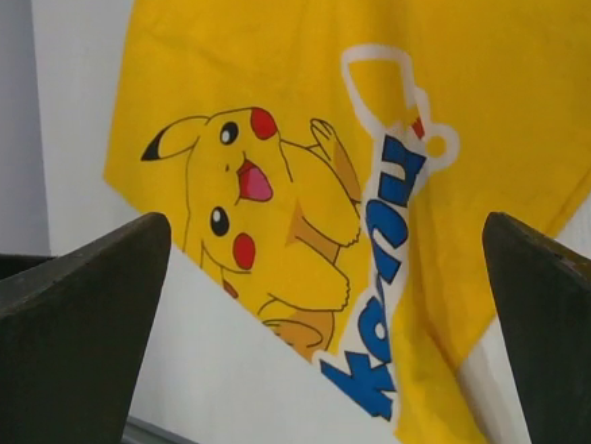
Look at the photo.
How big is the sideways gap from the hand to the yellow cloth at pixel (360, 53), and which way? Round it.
Maybe 2 centimetres to the right.
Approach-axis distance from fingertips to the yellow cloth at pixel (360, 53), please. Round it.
Around 21 centimetres to go.
